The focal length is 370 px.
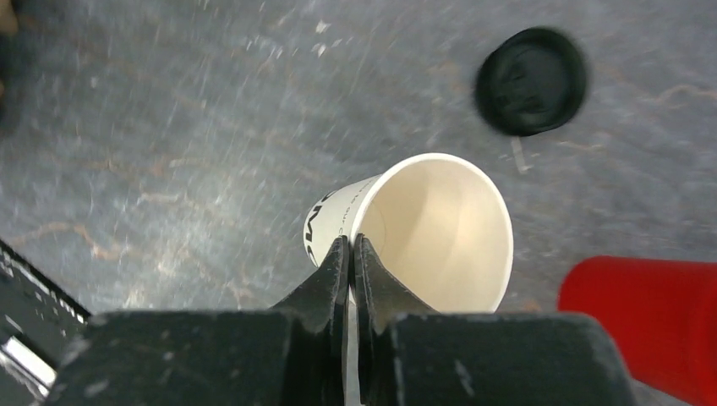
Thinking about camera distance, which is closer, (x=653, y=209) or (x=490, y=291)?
(x=490, y=291)

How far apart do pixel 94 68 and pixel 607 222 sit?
53.8 cm

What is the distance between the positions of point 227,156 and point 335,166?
0.105m

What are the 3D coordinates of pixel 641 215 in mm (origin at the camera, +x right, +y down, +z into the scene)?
(300, 12, 381)

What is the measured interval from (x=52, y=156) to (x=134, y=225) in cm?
10.1

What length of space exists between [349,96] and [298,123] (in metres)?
0.058

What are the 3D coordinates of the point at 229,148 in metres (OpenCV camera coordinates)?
(-0.123, -0.054, 0.354)

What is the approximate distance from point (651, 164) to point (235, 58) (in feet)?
1.474

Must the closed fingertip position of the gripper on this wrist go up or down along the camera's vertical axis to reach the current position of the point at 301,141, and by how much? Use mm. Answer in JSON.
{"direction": "up", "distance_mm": 78}

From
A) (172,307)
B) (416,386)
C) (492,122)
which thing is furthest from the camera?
(492,122)

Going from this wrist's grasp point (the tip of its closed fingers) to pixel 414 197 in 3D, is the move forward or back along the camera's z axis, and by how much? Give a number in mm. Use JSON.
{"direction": "forward", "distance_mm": 47}

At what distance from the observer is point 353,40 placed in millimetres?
375

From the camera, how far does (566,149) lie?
1.251ft

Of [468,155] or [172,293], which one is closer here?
[172,293]

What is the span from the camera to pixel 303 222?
35.3cm

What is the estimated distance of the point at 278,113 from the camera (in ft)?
1.185

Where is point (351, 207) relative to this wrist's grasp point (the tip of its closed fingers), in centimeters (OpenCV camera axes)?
(-0.1, -1.5, 1.3)

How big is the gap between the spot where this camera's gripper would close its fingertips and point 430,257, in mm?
69

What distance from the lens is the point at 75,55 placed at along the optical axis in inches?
13.84

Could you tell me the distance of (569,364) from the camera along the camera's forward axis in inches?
1.22

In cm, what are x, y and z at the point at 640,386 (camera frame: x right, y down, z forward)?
(28.2, 18.1, 36.0)

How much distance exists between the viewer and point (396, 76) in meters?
0.374

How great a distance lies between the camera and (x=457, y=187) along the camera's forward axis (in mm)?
181

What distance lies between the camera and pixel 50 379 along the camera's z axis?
12.68 inches

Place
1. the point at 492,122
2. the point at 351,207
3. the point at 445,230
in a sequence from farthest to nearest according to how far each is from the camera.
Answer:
the point at 492,122 > the point at 445,230 > the point at 351,207

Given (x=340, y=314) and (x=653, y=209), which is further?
(x=653, y=209)

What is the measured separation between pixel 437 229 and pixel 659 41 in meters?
0.405
